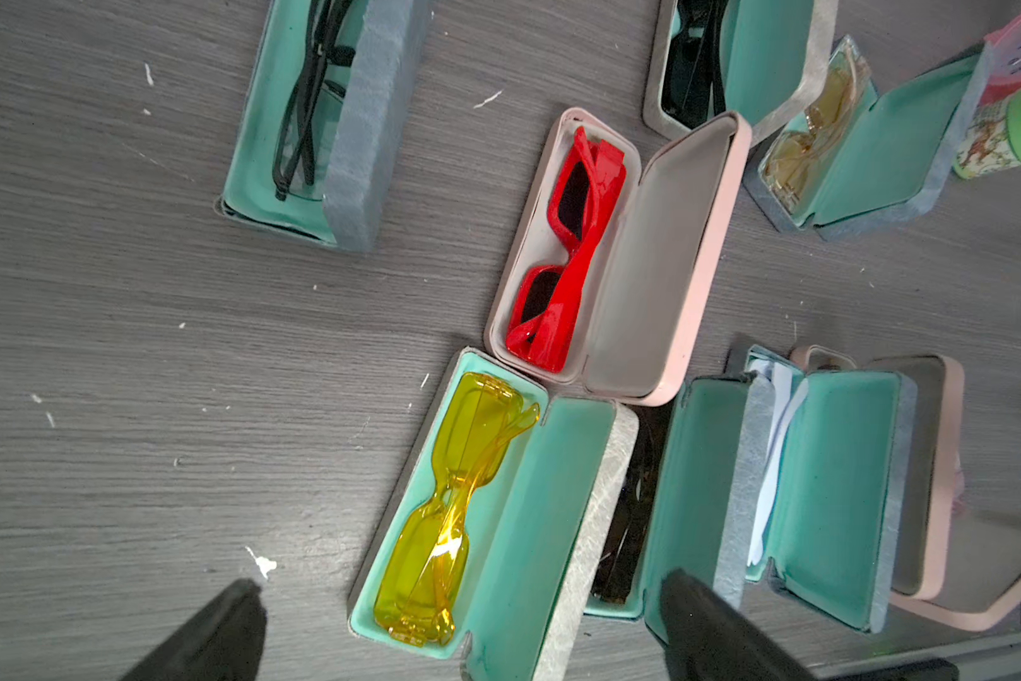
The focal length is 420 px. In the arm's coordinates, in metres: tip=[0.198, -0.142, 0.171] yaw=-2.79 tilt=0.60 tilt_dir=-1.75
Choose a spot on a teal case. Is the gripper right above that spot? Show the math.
Teal case: pixel (540, 516)
Going straight down, the gripper lands at: (365, 470)
Offset right in the picture ≈ 0.085 m
Offset up in the picture ≈ -0.019 m
Picture right, in the arm's axes = (cos(yaw), sin(yaw)) = (cos(-2.79), sin(-2.79)) = (-0.939, -0.344)
Picture up, in the arm's axes = (-sin(yaw), cos(yaw)) = (0.344, -0.939)
Move = offset right × picture right + offset up × picture up = 0.085 × (-0.939, -0.344) + (-0.019) × (0.344, -0.939) = (-0.086, -0.011) m
Target = tip + move = (0.198, -0.142) + (-0.086, -0.011) = (0.112, -0.153) m
Length of the move = √((-0.086)² + (-0.011)²) = 0.087 m
Lined up (within 0.02 m)? 0.087 ≥ 0.02, so no
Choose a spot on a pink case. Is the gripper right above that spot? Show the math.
Pink case: pixel (657, 250)
Going straight down, the gripper lands at: (365, 470)
Offset right in the picture ≈ 0.158 m
Offset up in the picture ≈ 0.118 m
Picture right, in the arm's axes = (cos(yaw), sin(yaw)) = (cos(-2.79), sin(-2.79)) = (-0.939, -0.344)
Picture up, in the arm's axes = (-sin(yaw), cos(yaw)) = (0.344, -0.939)
Move = offset right × picture right + offset up × picture up = 0.158 × (-0.939, -0.344) + 0.118 × (0.344, -0.939) = (-0.108, -0.165) m
Target = tip + move = (0.198, -0.142) + (-0.108, -0.165) = (0.090, -0.307) m
Length of the move = √((-0.108)² + (-0.165)²) = 0.197 m
Lined up (within 0.02 m)? 0.197 ≥ 0.02, so no
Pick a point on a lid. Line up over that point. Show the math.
Lid: pixel (775, 38)
Going straight down, the gripper lands at: (365, 470)
Offset right in the picture ≈ 0.256 m
Offset up in the picture ≈ 0.260 m
Picture right, in the arm's axes = (cos(yaw), sin(yaw)) = (cos(-2.79), sin(-2.79)) = (-0.939, -0.344)
Picture up, in the arm's axes = (-sin(yaw), cos(yaw)) = (0.344, -0.939)
Move = offset right × picture right + offset up × picture up = 0.256 × (-0.939, -0.344) + 0.260 × (0.344, -0.939) = (-0.151, -0.332) m
Target = tip + move = (0.198, -0.142) + (-0.151, -0.332) = (0.047, -0.474) m
Length of the move = √((-0.151)² + (-0.332)²) = 0.365 m
Lined up before the move (within 0.02 m)? 0.365 ≥ 0.02, so no
